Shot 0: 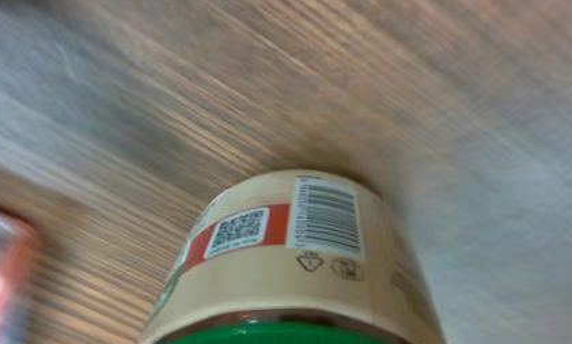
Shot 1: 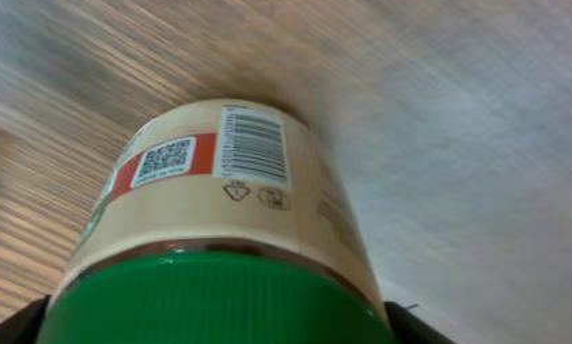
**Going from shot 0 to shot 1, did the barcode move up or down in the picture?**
Up

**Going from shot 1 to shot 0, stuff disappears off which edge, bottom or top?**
Bottom

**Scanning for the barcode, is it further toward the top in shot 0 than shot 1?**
No

